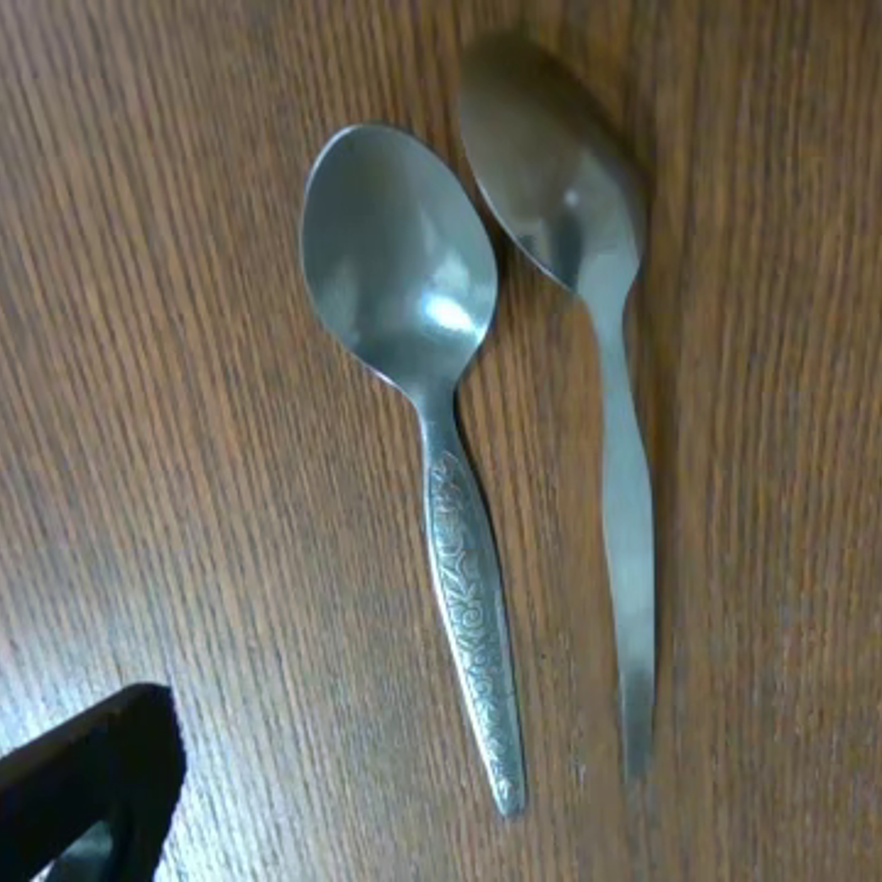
am i left of the metal spoon at (395, 243)

no

Tell me the along-axis distance from the gripper's tips to the metal spoon at (395, 243).

5.4 centimeters

Wrist camera view: which way, up or down, to aim the gripper at the metal spoon at (395, 243)?

up

